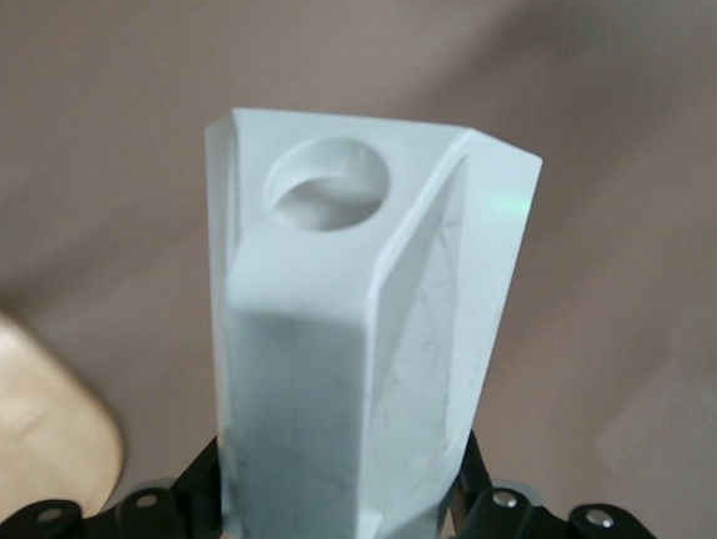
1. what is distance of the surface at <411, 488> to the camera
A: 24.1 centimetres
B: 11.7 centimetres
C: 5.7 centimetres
B: 11.7 centimetres
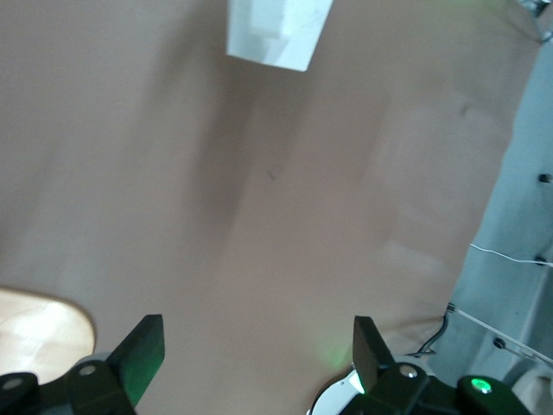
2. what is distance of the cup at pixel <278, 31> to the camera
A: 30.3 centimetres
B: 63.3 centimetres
A: 30.3 centimetres
